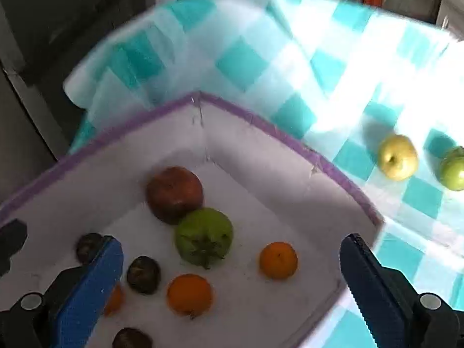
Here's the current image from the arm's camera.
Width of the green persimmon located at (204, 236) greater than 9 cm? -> no
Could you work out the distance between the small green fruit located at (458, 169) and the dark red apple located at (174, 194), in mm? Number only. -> 372
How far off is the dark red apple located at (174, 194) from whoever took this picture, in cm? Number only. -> 32.2
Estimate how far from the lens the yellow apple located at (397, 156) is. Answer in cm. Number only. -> 35.3
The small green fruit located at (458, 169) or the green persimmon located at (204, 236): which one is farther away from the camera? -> small green fruit
